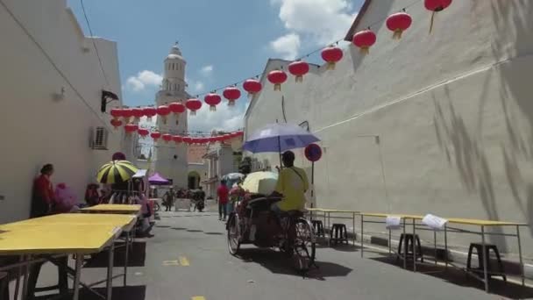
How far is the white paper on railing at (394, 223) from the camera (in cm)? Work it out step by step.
Edge pixels: (385, 222), (401, 222)
Real size ~ 27.9 cm
Apparent size = 401 - 385 = 16 px
Focal length ~ 390 px
Depth = focal length * real size / apparent size = 390 * 27.9 / 16 = 680.1 cm
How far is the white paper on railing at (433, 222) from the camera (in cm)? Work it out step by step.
Edge pixels: (422, 218), (445, 225)
Real size ~ 35.4 cm
Apparent size = sqrt((445 - 422)**2 + (225 - 218)**2) = 24 px
Depth = focal length * real size / apparent size = 390 * 35.4 / 24 = 575.2 cm
